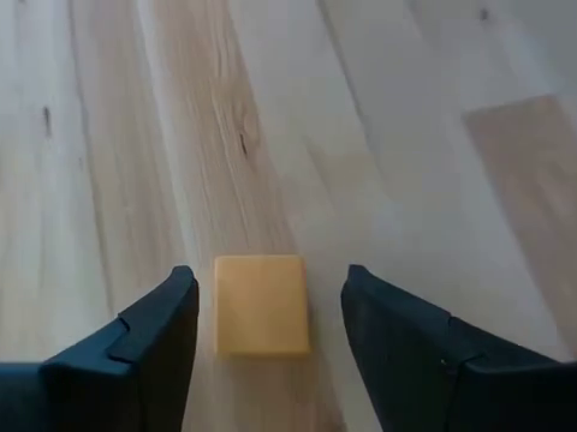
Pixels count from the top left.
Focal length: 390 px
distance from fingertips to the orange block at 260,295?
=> 14 mm
